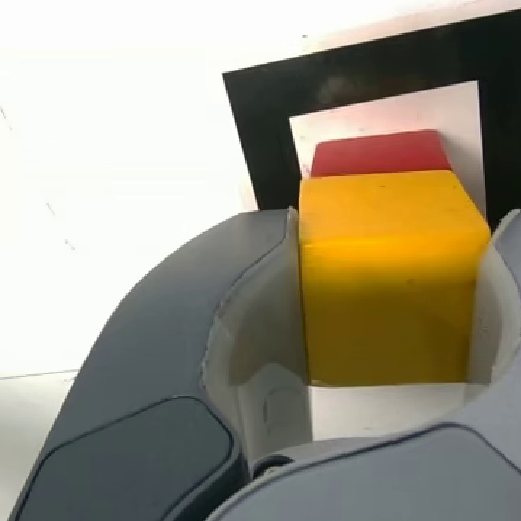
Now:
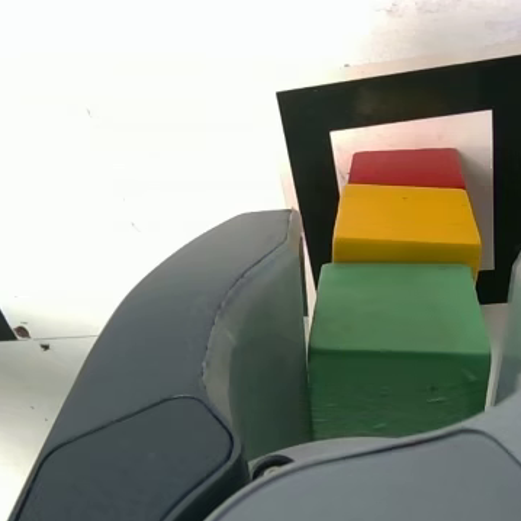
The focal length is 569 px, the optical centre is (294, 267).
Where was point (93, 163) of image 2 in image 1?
[14, 171]
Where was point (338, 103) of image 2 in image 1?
[297, 82]
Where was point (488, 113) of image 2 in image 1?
[473, 85]
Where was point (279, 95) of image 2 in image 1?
[226, 76]
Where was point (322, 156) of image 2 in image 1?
[282, 147]
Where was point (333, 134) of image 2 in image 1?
[292, 120]
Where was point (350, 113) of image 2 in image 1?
[311, 94]
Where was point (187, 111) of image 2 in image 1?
[120, 102]
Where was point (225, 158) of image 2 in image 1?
[169, 157]
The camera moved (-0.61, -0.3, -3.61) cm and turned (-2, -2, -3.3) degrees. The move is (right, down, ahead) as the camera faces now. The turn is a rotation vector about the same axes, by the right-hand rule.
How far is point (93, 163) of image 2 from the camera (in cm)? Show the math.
In image 1: (14, 171)
Lens distortion: small
With the camera's turn undone = (14, 171) rotated by (2, 2, 3.3) degrees = (43, 137)
Shift in x = 43 - 93 = -50 px
Pixels from centre = 43 - 294 = -251 px
Depth = (focal length * move right - pixels from centre * move ahead) / shift = (569 * (-0.61) - (-251) * (-3.61)) / (-50) = (-347.09 - 906.11) / (-50) = -1253.2 / (-50) = 25.1 cm
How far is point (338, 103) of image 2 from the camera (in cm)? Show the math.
In image 1: (297, 82)
Lens distortion: small
With the camera's turn undone = (297, 82) rotated by (2, 2, 3.3) degrees = (328, 61)
Shift in y = 61 - 103 = -42 px
Pixels from centre = 61 - 267 = -206 px
Depth = (focal length * move down - pixels from centre * move ahead) / shift = (569 * (-0.3) - (-206) * (-3.61)) / (-42) = (-170.7 - 743.66) / (-42) = -914.36 / (-42) = 21.8 cm
